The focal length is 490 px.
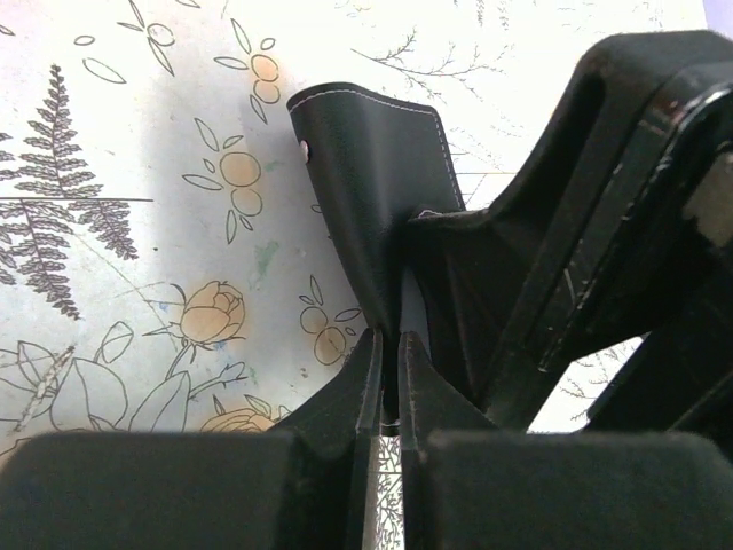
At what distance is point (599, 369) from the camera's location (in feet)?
0.872

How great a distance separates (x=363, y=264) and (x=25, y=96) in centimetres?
9.1

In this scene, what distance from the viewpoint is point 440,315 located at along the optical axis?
5.60 inches

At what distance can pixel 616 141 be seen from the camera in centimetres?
5.6

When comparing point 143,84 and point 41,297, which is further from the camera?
point 143,84

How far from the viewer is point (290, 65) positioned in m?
0.167

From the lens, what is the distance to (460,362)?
0.133m

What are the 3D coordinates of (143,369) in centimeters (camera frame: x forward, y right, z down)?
(12.6, -5.5, 2.4)

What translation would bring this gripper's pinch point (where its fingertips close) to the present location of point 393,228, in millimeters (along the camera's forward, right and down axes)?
(3, 0, -35)

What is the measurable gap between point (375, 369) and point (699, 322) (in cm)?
6.5

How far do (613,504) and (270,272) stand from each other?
13.1 centimetres

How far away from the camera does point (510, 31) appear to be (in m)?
0.259

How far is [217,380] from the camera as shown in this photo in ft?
0.449

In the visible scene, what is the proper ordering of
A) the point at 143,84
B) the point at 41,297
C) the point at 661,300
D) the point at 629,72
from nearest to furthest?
the point at 629,72 → the point at 661,300 → the point at 41,297 → the point at 143,84

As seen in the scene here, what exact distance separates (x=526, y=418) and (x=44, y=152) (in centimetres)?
13.1

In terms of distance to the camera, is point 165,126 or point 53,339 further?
point 165,126

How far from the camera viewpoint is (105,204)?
0.126 metres

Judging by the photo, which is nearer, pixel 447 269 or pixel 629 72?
pixel 629 72

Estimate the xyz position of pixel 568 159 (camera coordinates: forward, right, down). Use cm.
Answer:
(7.0, 2.9, -1.7)

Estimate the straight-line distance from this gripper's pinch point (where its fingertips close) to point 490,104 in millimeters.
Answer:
146

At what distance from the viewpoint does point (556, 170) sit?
0.073 m

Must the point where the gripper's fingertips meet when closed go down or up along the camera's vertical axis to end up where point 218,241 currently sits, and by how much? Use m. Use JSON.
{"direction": "up", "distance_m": 0.030}

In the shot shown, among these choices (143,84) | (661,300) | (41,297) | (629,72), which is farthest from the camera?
(143,84)

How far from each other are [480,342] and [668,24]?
0.477 metres

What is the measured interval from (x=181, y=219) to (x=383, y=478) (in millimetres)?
104

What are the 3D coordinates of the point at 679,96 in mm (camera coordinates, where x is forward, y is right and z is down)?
(49, 33, -19)

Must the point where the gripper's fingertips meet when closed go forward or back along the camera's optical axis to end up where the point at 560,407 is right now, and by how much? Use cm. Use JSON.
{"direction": "forward", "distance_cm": 8.8}
